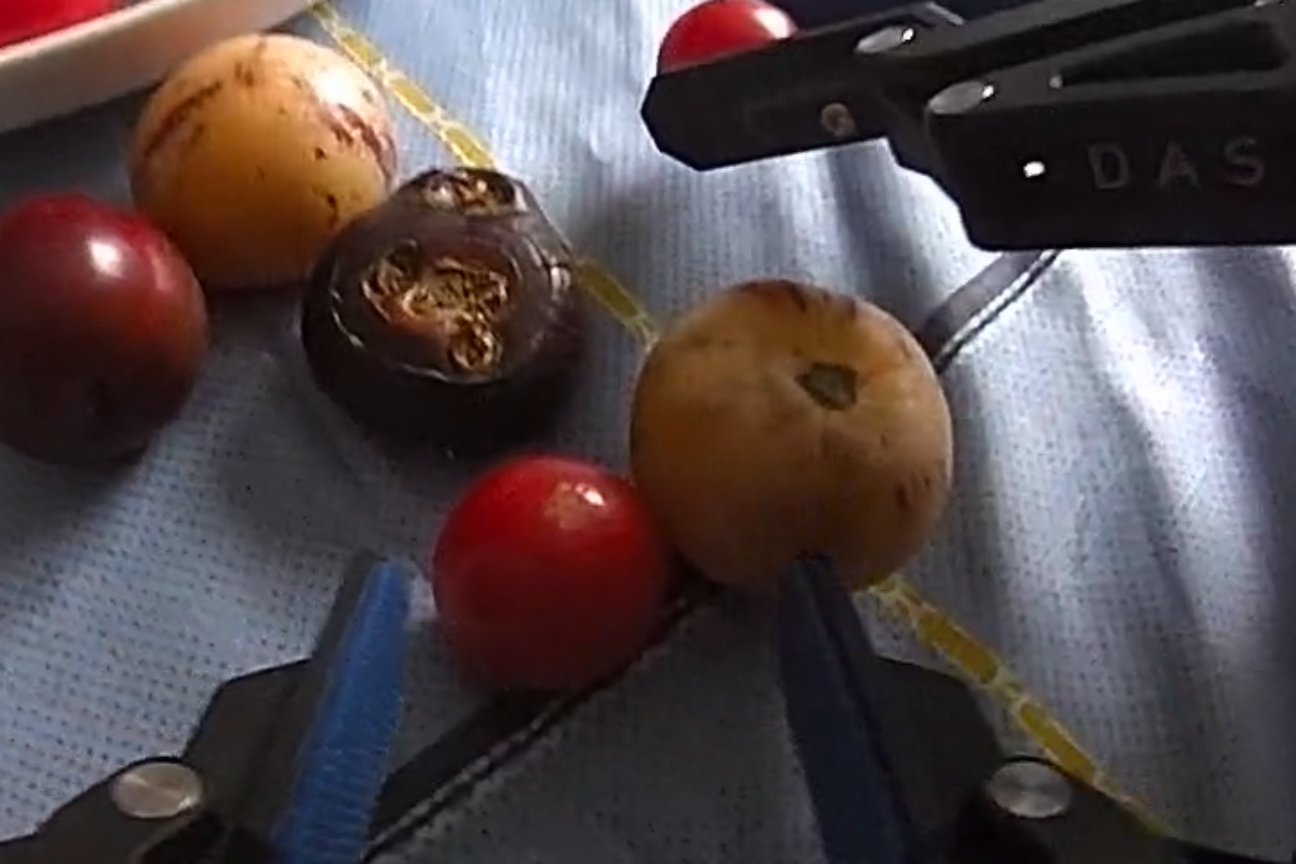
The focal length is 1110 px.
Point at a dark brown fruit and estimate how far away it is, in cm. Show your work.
Position in the image: (447, 305)
Edges: (369, 215), (536, 435)
Span in the image = √((536 − 369)² + (435 − 215)²) = 276 px
Actual span ≈ 4.1 cm
Distance = focal length × actual span ÷ span in the image = 1110 × 4.1 ÷ 276 = 16.5 cm
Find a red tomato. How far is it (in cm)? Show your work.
Position in the image: (545, 569)
Edges: (439, 629), (654, 522)
Span in the image = √((654 − 439)² + (629 − 522)²) = 240 px
Actual span ≈ 3.0 cm
Distance = focal length × actual span ÷ span in the image = 1110 × 3.0 ÷ 240 = 13.9 cm
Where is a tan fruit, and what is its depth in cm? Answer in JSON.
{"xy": [264, 158], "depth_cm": 16.2}
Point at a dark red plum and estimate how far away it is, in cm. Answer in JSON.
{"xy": [74, 323], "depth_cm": 13.8}
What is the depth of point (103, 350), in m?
0.141
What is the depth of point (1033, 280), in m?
0.192
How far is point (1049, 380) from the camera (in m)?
0.176
